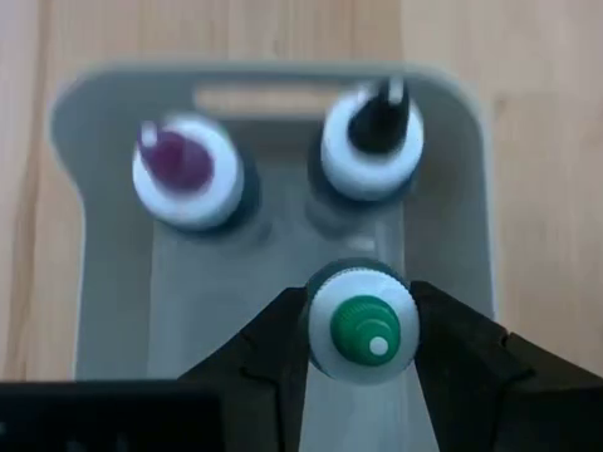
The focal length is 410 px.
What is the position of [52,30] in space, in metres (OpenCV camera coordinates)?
(-0.130, -0.102, 0.220)

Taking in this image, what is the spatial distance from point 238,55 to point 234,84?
93 mm

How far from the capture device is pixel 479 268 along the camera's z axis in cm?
12.7

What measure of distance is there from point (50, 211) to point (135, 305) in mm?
69

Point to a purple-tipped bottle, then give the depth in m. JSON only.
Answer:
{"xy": [184, 170], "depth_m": 0.100}

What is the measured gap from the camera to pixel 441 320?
82 mm

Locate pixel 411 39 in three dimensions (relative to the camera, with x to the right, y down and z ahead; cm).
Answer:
(6.0, -10.1, 21.9)

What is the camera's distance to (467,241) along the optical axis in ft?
0.435

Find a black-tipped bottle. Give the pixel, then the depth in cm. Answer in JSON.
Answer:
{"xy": [373, 143], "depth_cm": 10.2}

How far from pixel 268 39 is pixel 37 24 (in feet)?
0.397

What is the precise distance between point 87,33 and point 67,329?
152 mm

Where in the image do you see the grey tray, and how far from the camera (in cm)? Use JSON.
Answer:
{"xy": [467, 226], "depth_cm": 13.2}

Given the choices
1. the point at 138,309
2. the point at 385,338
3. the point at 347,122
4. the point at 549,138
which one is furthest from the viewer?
the point at 549,138

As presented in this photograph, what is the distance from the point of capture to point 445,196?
0.145 m

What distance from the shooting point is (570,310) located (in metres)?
0.198

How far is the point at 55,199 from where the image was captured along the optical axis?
20.7 centimetres

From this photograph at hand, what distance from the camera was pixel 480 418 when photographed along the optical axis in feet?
0.220

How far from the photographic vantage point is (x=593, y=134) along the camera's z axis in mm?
211

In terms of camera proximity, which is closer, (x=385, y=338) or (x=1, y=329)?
(x=385, y=338)

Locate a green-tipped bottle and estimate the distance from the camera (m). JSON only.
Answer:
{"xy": [364, 329], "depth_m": 0.083}

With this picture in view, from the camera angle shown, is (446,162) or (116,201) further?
(116,201)
